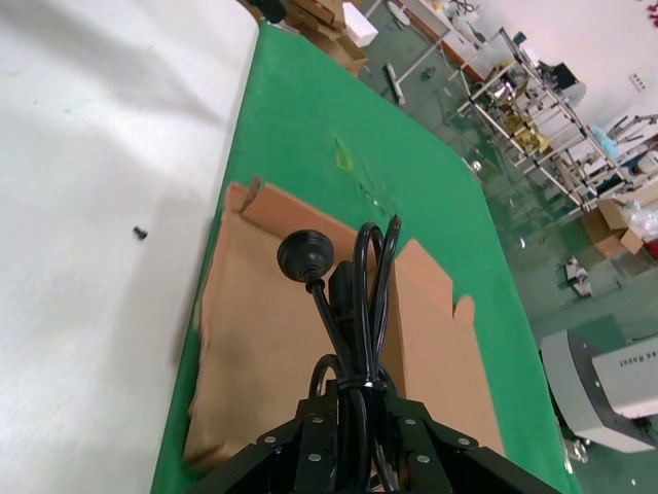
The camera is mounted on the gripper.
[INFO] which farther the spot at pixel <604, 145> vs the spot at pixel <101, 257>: The spot at pixel <604, 145>.
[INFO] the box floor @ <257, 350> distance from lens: 36 centimeters.
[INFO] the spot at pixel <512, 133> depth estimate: 447 centimeters.
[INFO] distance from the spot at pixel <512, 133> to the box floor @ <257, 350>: 482 centimeters.
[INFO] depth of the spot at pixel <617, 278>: 453 centimeters.
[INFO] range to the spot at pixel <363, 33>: 183 centimeters.
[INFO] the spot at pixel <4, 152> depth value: 31 centimeters.
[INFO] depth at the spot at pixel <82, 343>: 28 centimeters.
